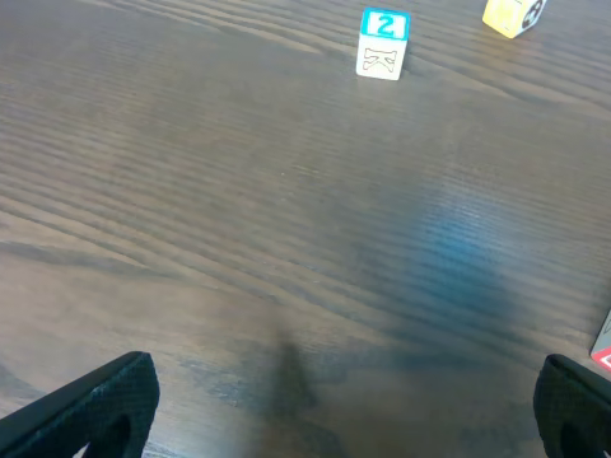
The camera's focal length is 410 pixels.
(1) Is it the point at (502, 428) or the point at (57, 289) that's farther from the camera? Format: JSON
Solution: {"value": "point at (57, 289)"}
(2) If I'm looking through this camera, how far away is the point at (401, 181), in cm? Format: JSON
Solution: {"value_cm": 23.0}
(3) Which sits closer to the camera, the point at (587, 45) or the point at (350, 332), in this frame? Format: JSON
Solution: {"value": "point at (350, 332)"}
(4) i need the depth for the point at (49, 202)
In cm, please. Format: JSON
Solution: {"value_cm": 22.7}
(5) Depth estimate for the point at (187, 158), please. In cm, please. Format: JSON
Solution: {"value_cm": 24.1}
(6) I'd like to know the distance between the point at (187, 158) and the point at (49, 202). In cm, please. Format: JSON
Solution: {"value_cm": 7.3}
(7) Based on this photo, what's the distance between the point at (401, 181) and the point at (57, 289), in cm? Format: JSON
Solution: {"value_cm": 18.0}
